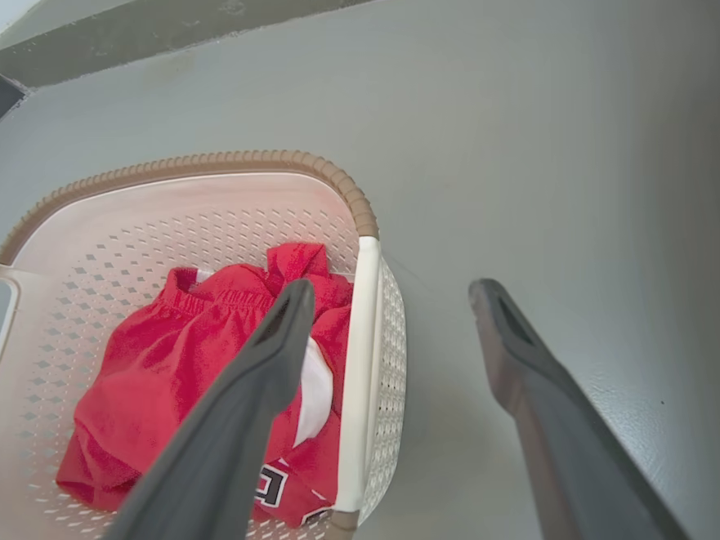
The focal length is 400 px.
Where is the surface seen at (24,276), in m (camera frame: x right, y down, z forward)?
(-0.227, 0.004, 0.278)

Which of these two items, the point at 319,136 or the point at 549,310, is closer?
the point at 549,310

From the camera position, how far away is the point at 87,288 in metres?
0.316

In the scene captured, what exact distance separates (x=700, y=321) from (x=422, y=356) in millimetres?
182

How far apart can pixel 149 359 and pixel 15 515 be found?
0.370 ft

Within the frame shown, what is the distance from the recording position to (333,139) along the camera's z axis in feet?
1.281

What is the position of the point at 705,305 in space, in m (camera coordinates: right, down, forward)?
(0.222, 0.023, 0.245)

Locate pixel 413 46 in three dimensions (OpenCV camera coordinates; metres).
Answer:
(0.056, -0.230, 0.404)

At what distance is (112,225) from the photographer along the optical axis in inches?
11.68

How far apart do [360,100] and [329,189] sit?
20.6 cm

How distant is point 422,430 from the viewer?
27.8 centimetres

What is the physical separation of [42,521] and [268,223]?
0.225 metres

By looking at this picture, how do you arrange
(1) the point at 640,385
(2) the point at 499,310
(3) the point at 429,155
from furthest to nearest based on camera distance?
(3) the point at 429,155
(1) the point at 640,385
(2) the point at 499,310

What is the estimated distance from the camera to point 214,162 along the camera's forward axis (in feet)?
0.802

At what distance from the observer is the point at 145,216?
0.292 metres

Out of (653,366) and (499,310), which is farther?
(653,366)

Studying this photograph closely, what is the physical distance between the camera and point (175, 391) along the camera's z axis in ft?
0.794

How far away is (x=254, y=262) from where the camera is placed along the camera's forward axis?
331 mm

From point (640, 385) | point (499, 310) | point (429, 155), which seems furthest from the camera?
point (429, 155)

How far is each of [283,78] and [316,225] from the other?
257 mm

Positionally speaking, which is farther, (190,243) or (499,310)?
(190,243)

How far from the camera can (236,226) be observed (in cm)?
29.6

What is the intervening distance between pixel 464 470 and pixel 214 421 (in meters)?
0.234
